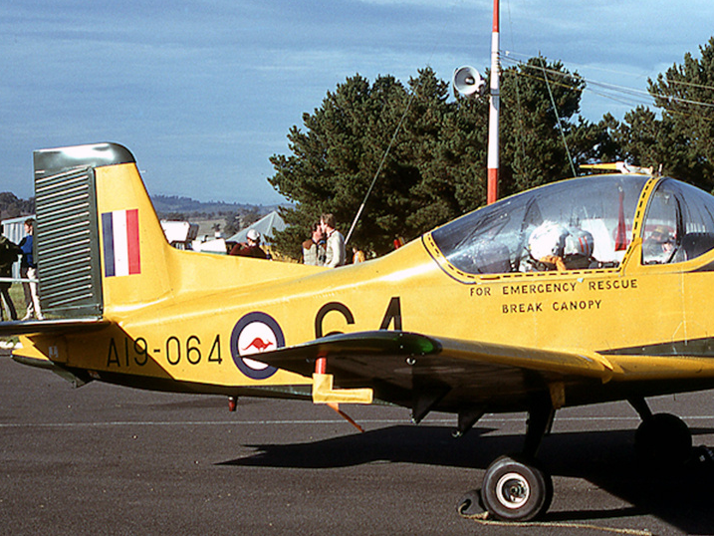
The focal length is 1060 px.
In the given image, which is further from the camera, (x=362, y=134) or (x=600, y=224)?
(x=362, y=134)

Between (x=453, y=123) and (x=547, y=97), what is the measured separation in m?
5.23

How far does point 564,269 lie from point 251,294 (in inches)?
92.3

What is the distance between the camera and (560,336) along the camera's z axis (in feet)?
22.7

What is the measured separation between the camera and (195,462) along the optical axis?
8474mm

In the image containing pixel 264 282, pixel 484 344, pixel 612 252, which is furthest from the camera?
pixel 264 282

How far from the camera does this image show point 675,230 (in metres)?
6.75

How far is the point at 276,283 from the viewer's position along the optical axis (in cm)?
796

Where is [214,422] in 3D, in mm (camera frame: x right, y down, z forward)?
(-1414, 1546, 10637)

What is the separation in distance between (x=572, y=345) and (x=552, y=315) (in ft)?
0.78

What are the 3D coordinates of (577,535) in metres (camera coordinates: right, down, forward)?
(1.29, 1.57, 6.05)

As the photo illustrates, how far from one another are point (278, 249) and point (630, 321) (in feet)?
182

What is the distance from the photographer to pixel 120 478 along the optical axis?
308 inches

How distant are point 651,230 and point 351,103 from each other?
61606 millimetres

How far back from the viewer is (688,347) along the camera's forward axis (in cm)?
667

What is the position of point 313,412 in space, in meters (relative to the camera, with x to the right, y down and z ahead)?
(-0.47, 1.56, 11.39)

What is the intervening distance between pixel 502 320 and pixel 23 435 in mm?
4960

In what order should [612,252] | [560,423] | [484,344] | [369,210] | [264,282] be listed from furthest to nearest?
[369,210] > [560,423] > [264,282] > [612,252] > [484,344]

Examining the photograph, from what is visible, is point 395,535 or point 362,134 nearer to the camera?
point 395,535

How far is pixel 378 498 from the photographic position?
23.4 ft

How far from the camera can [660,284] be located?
6726mm

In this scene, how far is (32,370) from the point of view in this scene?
51.2 ft
